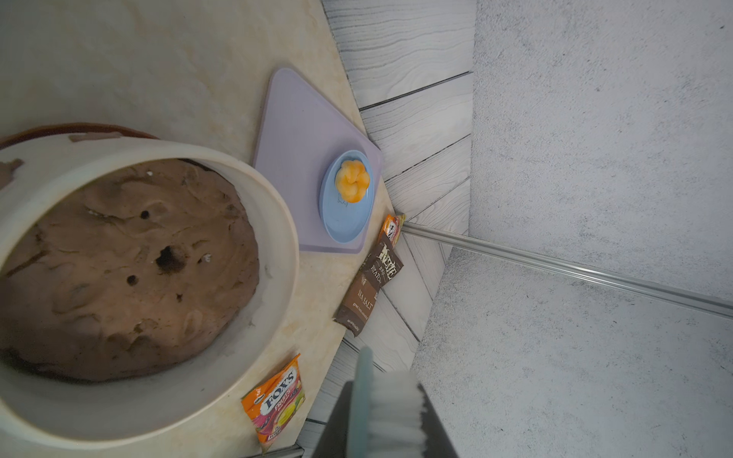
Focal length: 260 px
closest to cam between pixel (531, 380) and pixel (409, 422)?

pixel (409, 422)

When you look at this picture and think about how far things are from the camera, which would you say is nearer, pixel (449, 215) or pixel (292, 117)?

pixel (292, 117)

What's the distance to pixel (469, 381) from the camera position, in centimeters? Leave out the unit.

76.8

Is pixel (174, 304) nearer than 18 centimeters to the camera or not?

no

distance from camera to pixel (248, 200), in centimeters? Leave out the unit.

25.1

What distance separates pixel (531, 380) from pixel (409, 422), in centimeters? Leave out the unit.

84.6

